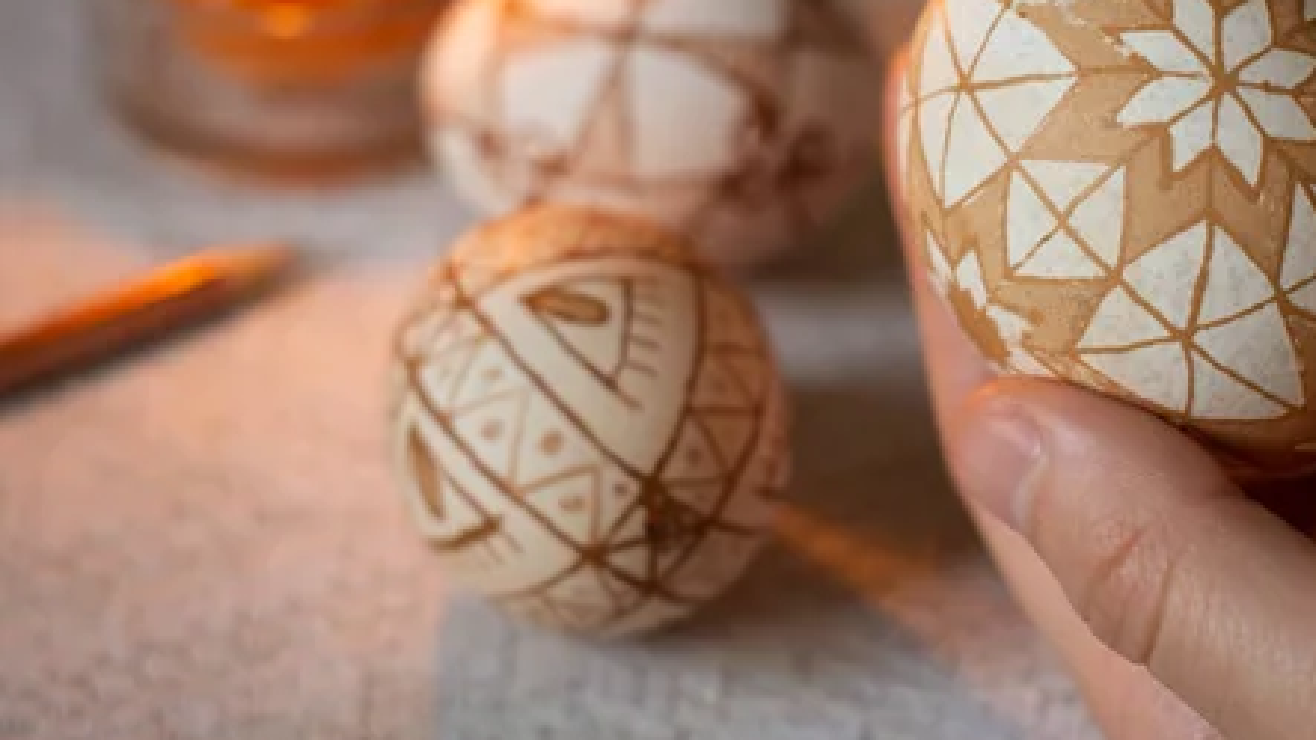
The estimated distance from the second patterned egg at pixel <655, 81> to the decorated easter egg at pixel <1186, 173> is 9 cm.
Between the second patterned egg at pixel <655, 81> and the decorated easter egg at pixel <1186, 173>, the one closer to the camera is the decorated easter egg.
